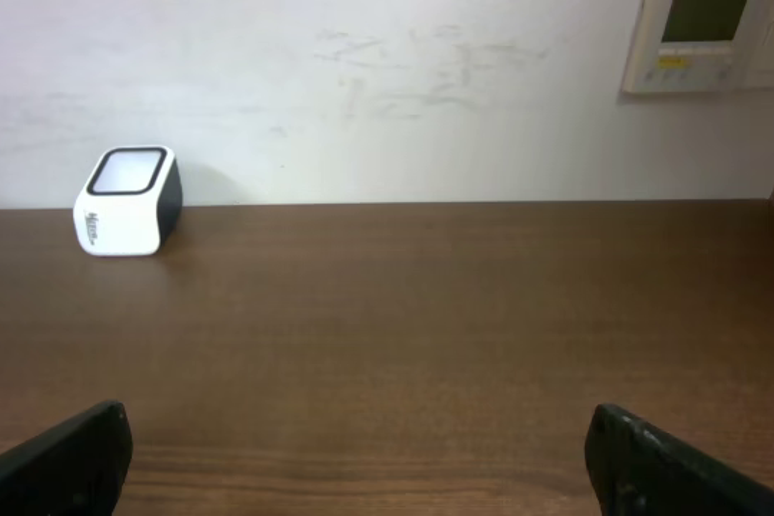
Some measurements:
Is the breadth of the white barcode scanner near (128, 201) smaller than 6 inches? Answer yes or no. Yes
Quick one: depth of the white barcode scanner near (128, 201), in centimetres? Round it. 49
